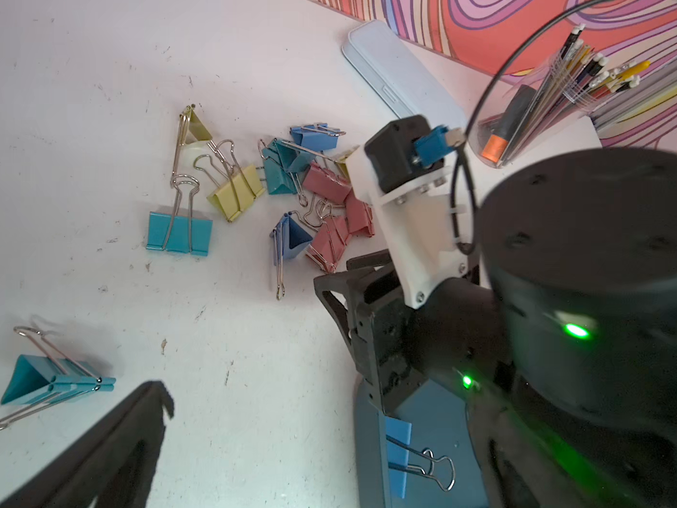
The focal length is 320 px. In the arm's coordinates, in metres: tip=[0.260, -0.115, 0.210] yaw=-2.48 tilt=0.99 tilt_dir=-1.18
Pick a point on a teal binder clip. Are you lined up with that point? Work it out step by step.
Teal binder clip: at (48, 381)
Where the gripper would land if it went straight down: (222, 396)
Gap right in the picture ≈ -0.106 m
Gap up in the picture ≈ 0.008 m
Picture right, in the arm's axes = (cos(yaw), sin(yaw)) = (cos(-2.48), sin(-2.48)) = (-0.789, -0.614)
Picture up, in the arm's axes = (-sin(yaw), cos(yaw)) = (0.614, -0.789)
Move = gap right * picture right + gap up * picture up = -0.106 * (-0.789, -0.614) + 0.008 * (0.614, -0.789) = (0.089, 0.059) m
Target = tip + move = (0.260, -0.115) + (0.089, 0.059) = (0.349, -0.056) m
Distance to move = sqrt(0.089^2 + 0.059^2) = 0.107 m
Lined up (within 0.02 m)? 0.107 >= 0.02, so no
